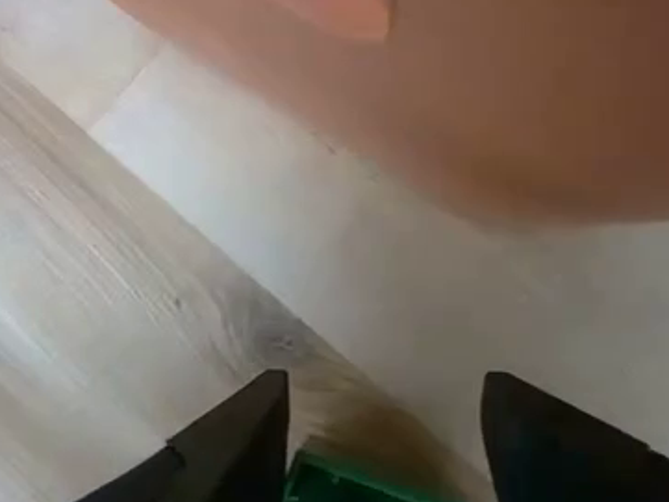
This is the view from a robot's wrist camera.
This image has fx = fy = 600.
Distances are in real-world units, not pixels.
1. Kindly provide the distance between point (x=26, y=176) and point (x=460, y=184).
0.10m
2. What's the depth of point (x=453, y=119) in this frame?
0.13m
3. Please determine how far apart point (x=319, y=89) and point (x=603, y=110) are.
0.06m
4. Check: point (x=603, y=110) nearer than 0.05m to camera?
no
